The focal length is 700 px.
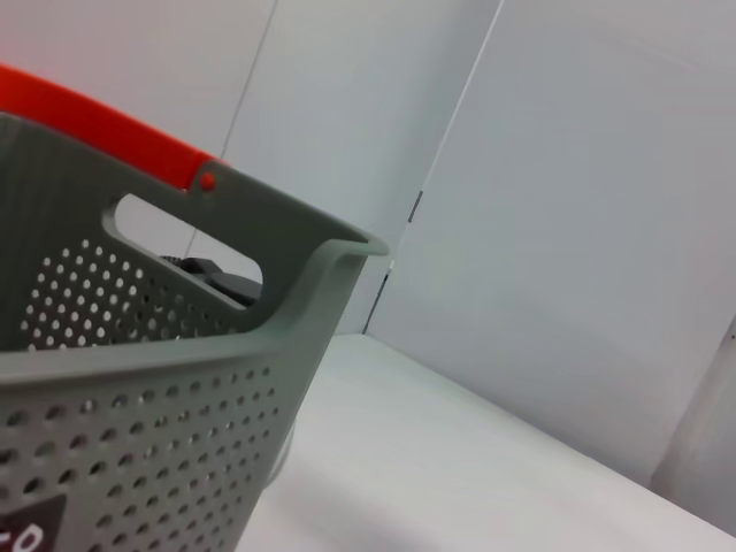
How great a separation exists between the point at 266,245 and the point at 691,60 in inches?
25.80

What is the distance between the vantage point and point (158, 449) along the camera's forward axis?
0.216 m

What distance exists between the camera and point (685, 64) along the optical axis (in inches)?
31.37

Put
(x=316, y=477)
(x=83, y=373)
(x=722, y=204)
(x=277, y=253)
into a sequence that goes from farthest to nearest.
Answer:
1. (x=722, y=204)
2. (x=316, y=477)
3. (x=277, y=253)
4. (x=83, y=373)

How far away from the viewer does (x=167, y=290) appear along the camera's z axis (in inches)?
14.62

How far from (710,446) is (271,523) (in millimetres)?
596

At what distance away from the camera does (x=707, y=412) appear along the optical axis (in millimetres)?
804

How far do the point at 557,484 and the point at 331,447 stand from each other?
0.829 ft

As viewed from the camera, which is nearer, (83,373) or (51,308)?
(83,373)

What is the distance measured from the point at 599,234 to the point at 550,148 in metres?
0.119

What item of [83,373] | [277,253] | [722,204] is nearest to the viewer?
[83,373]

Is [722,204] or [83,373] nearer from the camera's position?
[83,373]

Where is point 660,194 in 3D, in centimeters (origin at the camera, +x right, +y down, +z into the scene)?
(34.3, -9.7, 80.7)

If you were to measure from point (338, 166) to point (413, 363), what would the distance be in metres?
0.288

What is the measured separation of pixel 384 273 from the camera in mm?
931

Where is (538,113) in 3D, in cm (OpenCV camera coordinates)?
(21.7, -20.4, 85.9)

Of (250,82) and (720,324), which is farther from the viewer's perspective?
(720,324)

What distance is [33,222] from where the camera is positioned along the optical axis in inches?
15.56

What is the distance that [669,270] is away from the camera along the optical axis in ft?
2.636

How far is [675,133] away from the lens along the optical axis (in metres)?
0.801

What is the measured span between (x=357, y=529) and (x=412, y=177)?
21.48 inches

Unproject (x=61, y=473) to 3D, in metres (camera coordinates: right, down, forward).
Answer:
(-0.077, 0.050, 0.182)

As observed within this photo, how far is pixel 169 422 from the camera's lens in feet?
0.703
